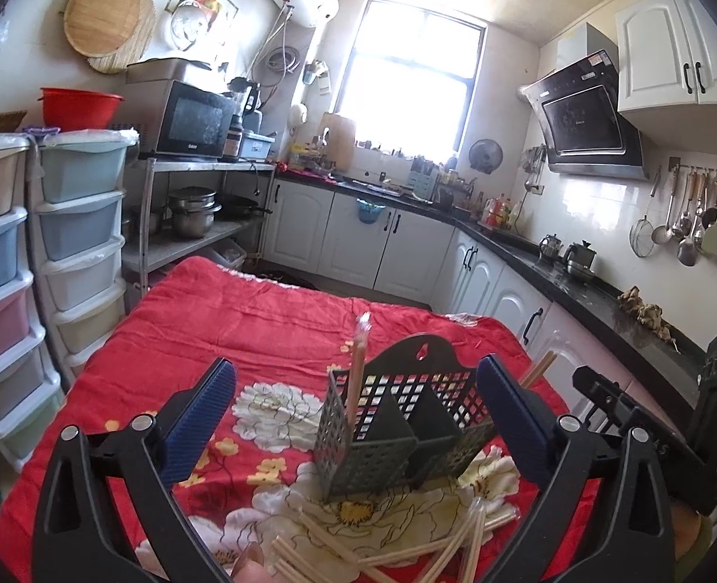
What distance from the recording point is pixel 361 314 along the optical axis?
0.61 m

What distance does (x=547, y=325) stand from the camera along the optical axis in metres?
0.74

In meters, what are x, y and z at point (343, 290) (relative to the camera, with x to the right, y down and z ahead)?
(-0.107, -0.007, 2.107)

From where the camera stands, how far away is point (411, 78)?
205.8 centimetres

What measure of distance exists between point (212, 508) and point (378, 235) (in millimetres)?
1841

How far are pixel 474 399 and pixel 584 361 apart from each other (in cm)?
47.9

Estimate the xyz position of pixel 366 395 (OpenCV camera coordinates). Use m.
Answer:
(0.008, 0.102, 0.281)

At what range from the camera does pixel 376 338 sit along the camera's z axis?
0.54 meters

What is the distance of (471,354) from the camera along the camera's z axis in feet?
1.84

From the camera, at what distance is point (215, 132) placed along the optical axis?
955 mm

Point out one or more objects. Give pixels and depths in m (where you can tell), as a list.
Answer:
- red cloth [265,321]: 0.499 m
- dark green perforated utensil holder [400,437]
- microwave [193,123]: 0.820 m

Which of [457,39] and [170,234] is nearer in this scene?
[170,234]

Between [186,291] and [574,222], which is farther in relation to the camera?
[574,222]

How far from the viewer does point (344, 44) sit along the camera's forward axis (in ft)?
6.21

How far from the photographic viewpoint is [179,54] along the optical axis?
0.84 m

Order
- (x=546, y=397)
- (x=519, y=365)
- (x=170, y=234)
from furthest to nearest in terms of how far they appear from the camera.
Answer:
1. (x=170, y=234)
2. (x=519, y=365)
3. (x=546, y=397)

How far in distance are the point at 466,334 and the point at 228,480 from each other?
56.0 cm

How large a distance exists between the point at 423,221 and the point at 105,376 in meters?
1.86
